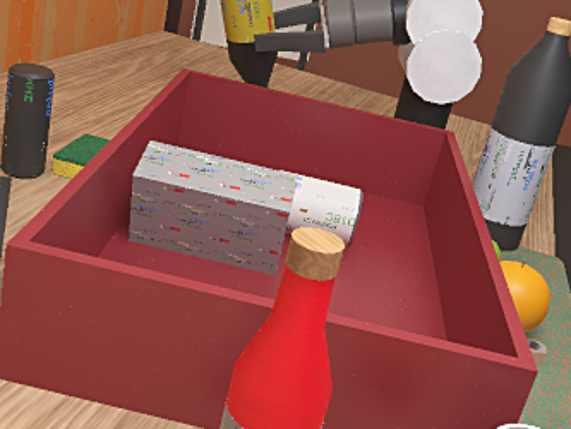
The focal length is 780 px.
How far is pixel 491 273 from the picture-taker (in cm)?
71.2

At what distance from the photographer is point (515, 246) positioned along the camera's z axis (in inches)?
42.62

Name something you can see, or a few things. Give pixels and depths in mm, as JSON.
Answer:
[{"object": "can", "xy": [26, 120], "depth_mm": 925}, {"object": "box", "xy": [210, 206], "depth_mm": 819}]

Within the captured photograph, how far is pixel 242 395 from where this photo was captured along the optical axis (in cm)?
45.3

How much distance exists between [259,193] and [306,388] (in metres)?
0.396

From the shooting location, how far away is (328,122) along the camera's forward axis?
1.124m

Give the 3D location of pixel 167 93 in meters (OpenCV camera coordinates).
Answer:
(-0.151, -0.155, 0.999)

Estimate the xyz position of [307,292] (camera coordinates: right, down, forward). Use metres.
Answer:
(0.012, 0.043, 0.431)

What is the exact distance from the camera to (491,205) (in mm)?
1053

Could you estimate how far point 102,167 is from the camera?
0.750 m

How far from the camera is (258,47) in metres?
1.145

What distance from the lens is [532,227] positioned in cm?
118.5

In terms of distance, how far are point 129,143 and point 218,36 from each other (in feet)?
6.310

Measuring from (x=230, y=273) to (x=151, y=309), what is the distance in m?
0.269
